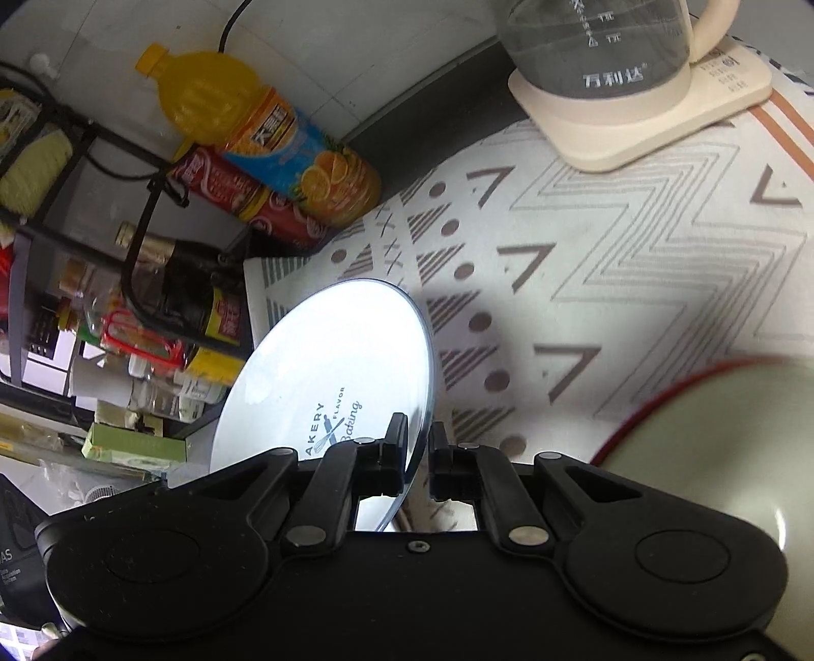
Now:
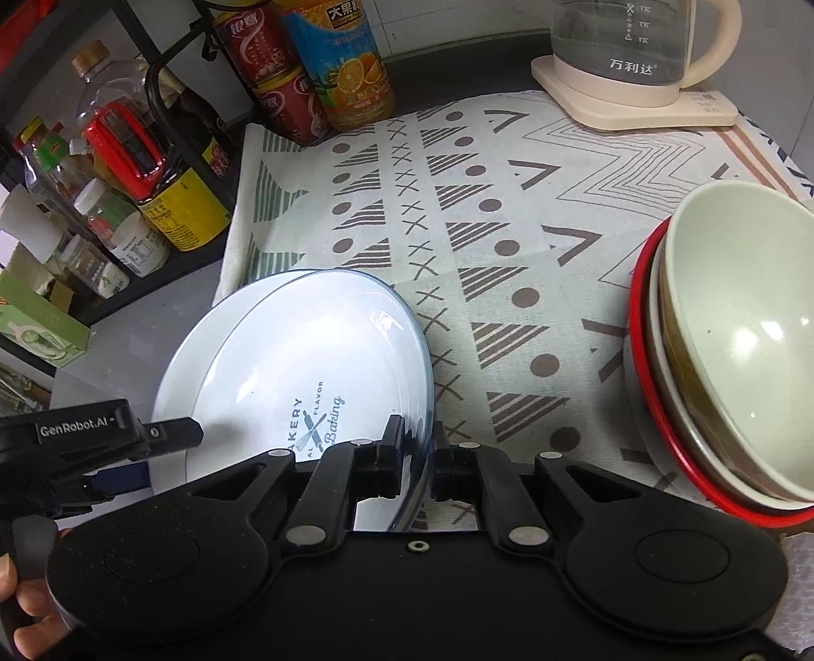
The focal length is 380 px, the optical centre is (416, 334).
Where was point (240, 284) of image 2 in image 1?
hidden
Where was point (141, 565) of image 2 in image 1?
on the gripper
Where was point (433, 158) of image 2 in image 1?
[422, 259]
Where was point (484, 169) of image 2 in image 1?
[472, 268]
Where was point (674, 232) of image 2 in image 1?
hidden
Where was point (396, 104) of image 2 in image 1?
[382, 183]
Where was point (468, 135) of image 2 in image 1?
[453, 217]
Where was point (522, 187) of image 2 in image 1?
[512, 288]
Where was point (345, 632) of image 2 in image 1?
on the gripper
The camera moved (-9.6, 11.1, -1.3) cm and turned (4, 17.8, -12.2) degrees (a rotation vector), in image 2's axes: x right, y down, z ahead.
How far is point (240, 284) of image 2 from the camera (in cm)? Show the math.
Match in image 1: hidden, so can't triangulate
Estimated depth ≈ 29.0 cm
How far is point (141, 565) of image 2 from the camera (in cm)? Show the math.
Match in image 1: it moves with the camera, so can't triangulate
Estimated depth ≈ 3.9 cm
